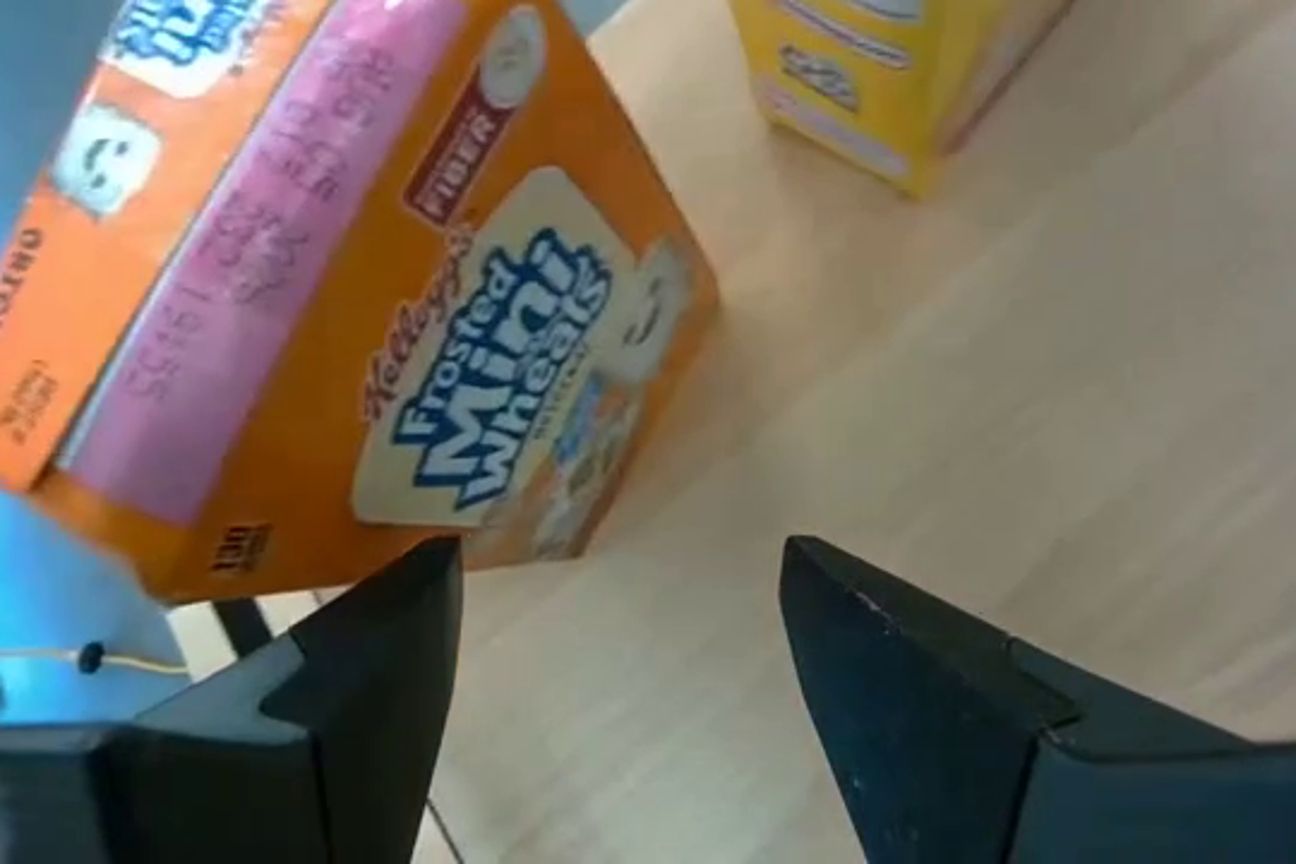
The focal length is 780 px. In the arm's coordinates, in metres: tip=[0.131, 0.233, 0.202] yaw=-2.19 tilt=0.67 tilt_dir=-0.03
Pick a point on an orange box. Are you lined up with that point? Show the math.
Orange box: at (346, 308)
Spot straight below the gripper: (732, 579)
Error right in the picture: about -0.012 m
Error up in the picture: about 0.024 m
Picture right, in the arm's axes = (cos(yaw), sin(yaw)) = (cos(-2.19), sin(-2.19)) = (-0.580, -0.814)
Picture up, in the arm's axes = (-sin(yaw), cos(yaw)) = (0.814, -0.580)
Move = error right * picture right + error up * picture up = -0.012 * (-0.580, -0.814) + 0.024 * (0.814, -0.580) = (0.026, -0.004) m
Goal = tip + move = (0.131, 0.233) + (0.026, -0.004) = (0.157, 0.229) m
Distance to move = sqrt(0.026^2 + (-0.004)^2) = 0.026 m
Lined up (within 0.02 m)? 0.026 >= 0.02, so no
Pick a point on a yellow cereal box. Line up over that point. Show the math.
Yellow cereal box: at (879, 73)
Spot straight below the gripper: (732, 579)
Error right in the picture: about 0.038 m
Error up in the picture: about 0.081 m
Picture right, in the arm's axes = (cos(yaw), sin(yaw)) = (cos(-2.19), sin(-2.19)) = (-0.580, -0.814)
Picture up, in the arm's axes = (-sin(yaw), cos(yaw)) = (0.814, -0.580)
Move = error right * picture right + error up * picture up = 0.038 * (-0.580, -0.814) + 0.081 * (0.814, -0.580) = (0.044, -0.078) m
Goal = tip + move = (0.131, 0.233) + (0.044, -0.078) = (0.175, 0.155) m
Distance to move = sqrt(0.044^2 + (-0.078)^2) = 0.090 m
Lined up already (within 0.02 m)? 0.090 >= 0.02, so no
